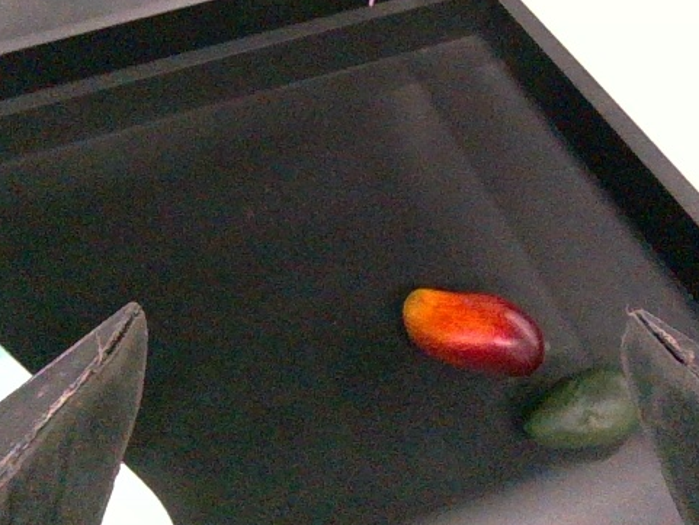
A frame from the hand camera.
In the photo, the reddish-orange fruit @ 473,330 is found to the right of the gripper.
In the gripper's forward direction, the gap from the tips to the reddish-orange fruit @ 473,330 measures 11.5 inches.
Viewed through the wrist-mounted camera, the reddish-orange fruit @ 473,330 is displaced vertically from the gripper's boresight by 10.7 inches down.
